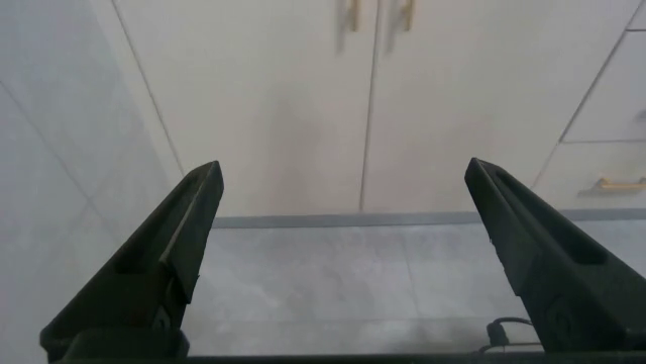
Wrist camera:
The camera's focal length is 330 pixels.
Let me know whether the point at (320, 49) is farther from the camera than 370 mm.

yes

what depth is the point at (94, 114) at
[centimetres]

It's 46.2 cm away.

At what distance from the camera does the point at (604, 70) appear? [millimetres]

The depth is 544 mm.

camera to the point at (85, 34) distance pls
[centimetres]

That's 44.3 cm.

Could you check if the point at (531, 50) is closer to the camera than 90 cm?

yes

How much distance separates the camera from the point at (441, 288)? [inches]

The camera is 29.8 in from the point at (441, 288).

